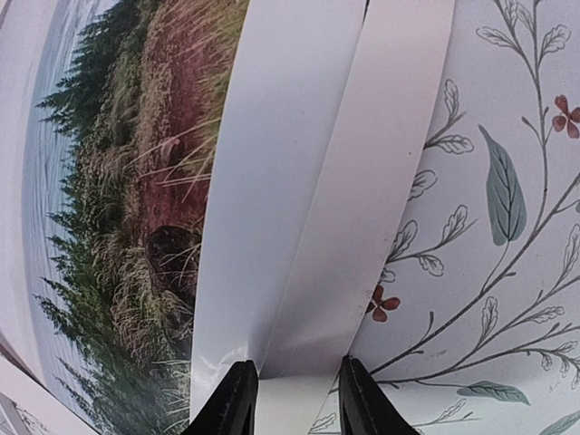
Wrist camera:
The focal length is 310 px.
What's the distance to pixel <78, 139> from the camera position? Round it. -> I'd estimate 11 cm.
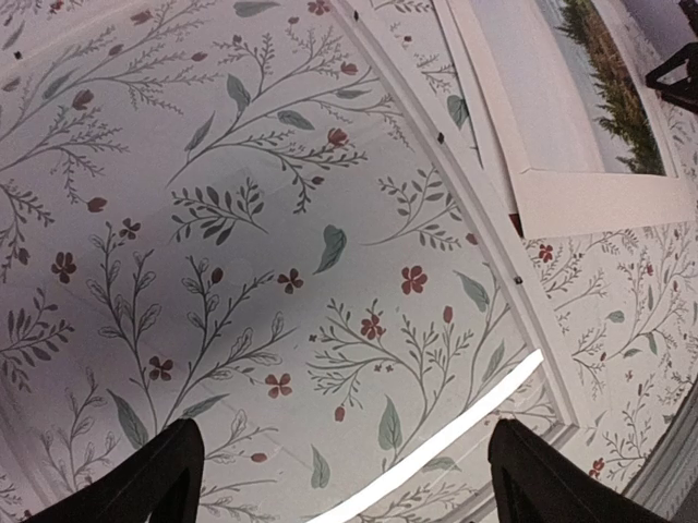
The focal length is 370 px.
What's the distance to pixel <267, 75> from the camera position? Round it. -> I'd estimate 21 cm.
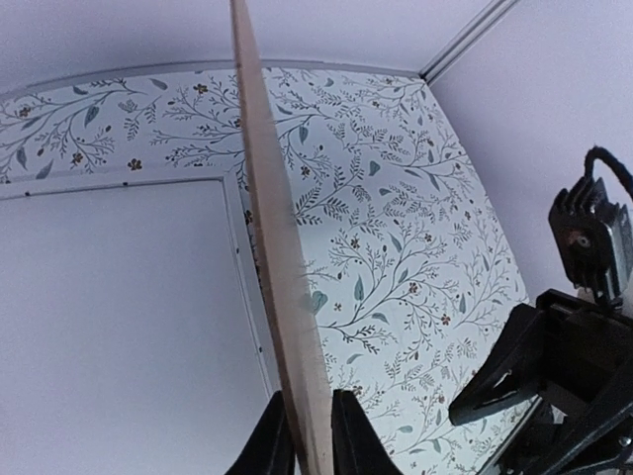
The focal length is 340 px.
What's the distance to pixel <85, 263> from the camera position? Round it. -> I'd estimate 28 cm.
